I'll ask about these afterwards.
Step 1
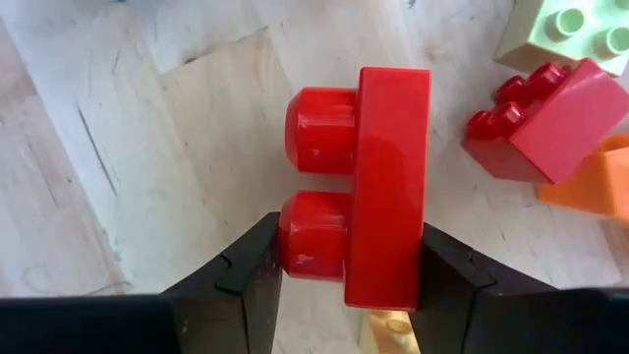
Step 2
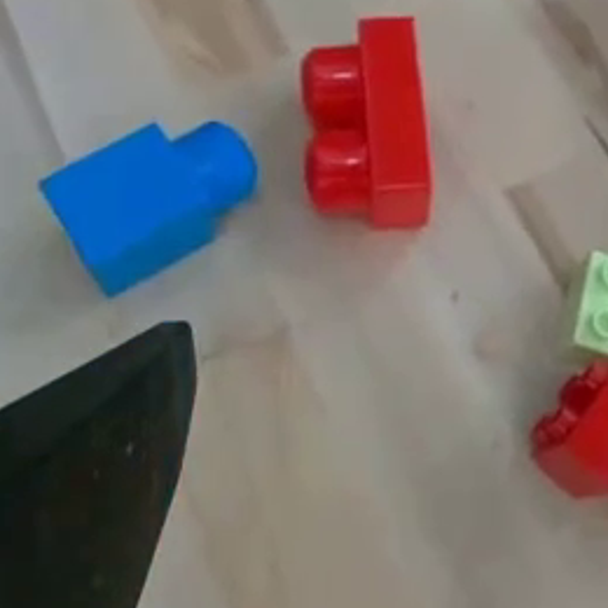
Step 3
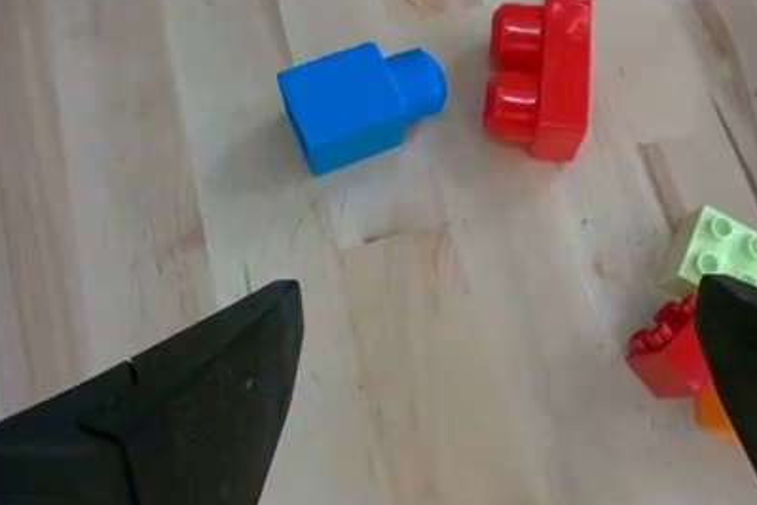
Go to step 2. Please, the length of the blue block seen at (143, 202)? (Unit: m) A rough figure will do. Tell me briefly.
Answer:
It's about 0.06 m long.
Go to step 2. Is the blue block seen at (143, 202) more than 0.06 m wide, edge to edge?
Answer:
no
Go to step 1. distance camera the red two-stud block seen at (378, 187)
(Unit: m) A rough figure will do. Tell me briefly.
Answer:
It's roughly 0.08 m from the lens.
